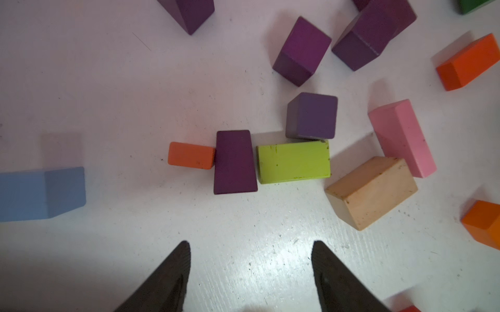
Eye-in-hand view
Lining up the fingers on the pink slab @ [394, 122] means moving them 11.9 centimeters right and 4.4 centimeters up.
The alignment correction needed for the purple brick @ [308, 42] in the end effector's frame is 4.2 centimeters right and 9.8 centimeters up.
To aim the arm at the orange block @ [186, 155], jog it 4.4 centimeters left and 3.2 centimeters up.
For the fingertips to be even with the orange block @ [186, 155], the arm must advance 4.4 centimeters.
Looking down the gripper's axis, the fingertips are behind the purple brick @ [308, 42] by 8.6 centimeters.
